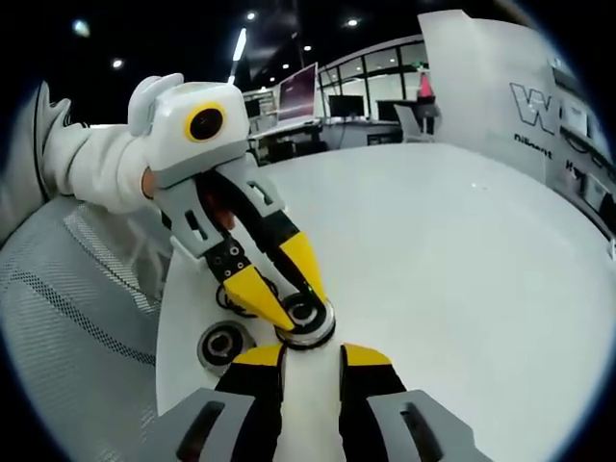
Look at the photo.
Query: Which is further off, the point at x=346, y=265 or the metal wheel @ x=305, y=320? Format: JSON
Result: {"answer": "point at x=346, y=265"}
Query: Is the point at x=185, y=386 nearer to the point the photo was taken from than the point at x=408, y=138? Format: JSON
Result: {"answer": true}
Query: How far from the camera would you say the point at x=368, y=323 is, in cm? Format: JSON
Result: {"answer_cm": 14}
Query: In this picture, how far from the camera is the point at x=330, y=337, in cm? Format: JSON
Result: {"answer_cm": 13}
